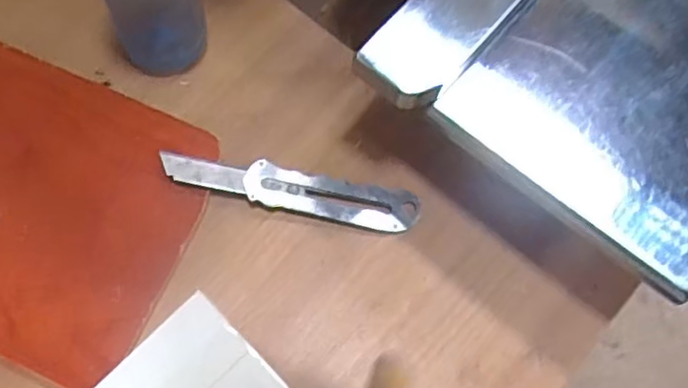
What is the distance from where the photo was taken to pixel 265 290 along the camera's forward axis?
433 mm

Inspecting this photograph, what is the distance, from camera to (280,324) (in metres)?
0.426

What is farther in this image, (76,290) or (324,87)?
(324,87)

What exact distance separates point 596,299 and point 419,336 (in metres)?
0.123

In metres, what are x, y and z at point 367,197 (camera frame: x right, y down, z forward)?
(0.016, 0.003, 0.456)

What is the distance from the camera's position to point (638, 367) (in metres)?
1.299

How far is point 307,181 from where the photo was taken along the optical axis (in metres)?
0.453

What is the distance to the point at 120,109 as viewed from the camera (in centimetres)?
45.3

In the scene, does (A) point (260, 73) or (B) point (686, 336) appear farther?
(B) point (686, 336)

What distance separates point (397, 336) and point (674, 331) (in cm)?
113.1

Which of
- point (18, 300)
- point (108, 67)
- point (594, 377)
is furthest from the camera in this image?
point (594, 377)

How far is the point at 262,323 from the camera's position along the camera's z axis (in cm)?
42.4

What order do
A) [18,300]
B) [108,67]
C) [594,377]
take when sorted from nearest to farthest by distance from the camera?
[18,300] < [108,67] < [594,377]

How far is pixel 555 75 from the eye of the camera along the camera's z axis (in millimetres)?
448

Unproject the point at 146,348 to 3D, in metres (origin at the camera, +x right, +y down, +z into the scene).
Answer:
(-0.097, 0.075, 0.306)

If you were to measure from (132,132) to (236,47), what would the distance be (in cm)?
10.7

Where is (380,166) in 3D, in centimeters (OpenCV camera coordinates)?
(2.5, -1.9, 46.9)

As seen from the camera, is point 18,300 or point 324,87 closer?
point 18,300

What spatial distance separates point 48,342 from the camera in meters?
0.402

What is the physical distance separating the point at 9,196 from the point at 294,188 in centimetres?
19.6

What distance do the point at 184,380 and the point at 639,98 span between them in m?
0.323

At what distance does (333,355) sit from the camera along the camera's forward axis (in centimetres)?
42.5

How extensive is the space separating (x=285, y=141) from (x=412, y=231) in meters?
0.111
